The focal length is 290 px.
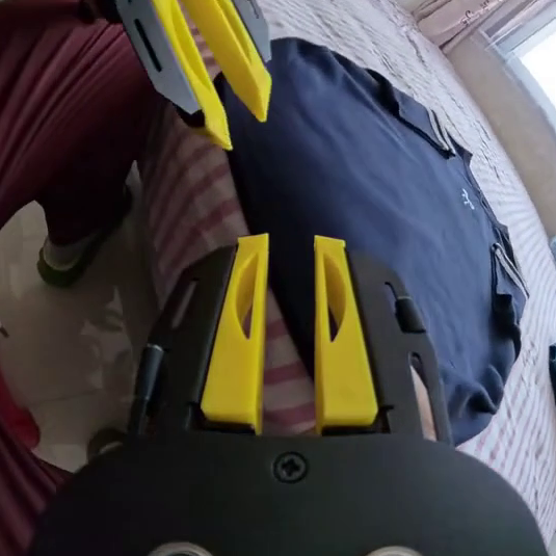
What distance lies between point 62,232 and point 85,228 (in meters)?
0.058

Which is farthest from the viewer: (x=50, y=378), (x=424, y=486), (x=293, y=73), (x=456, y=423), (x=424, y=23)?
(x=424, y=23)

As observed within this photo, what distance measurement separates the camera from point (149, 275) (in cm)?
90.6

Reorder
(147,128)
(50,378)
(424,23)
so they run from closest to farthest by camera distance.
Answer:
(147,128) → (50,378) → (424,23)

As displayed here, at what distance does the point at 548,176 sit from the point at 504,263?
2067 millimetres

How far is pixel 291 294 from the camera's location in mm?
271

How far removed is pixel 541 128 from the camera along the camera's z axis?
60.72 inches

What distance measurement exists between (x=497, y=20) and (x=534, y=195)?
1634 millimetres

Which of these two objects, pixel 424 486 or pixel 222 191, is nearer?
pixel 424 486

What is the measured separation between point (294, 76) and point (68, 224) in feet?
1.842

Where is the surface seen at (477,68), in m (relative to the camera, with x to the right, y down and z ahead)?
(1.777, -1.817, 1.770)

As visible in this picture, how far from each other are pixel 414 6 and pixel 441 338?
3039mm

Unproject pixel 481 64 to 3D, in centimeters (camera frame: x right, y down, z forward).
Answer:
(180.2, -183.0, 172.8)

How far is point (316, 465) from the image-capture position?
0.050 metres

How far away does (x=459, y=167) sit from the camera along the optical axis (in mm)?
643

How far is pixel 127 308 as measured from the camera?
0.842 meters

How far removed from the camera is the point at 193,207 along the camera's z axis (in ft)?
1.102

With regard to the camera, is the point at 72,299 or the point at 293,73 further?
the point at 72,299

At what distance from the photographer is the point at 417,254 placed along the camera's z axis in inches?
13.74

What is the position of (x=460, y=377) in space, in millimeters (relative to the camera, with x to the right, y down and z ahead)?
(197, 114, 274)

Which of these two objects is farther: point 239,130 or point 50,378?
point 50,378

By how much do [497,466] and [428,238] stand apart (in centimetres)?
38.4

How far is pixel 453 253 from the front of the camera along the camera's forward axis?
440mm
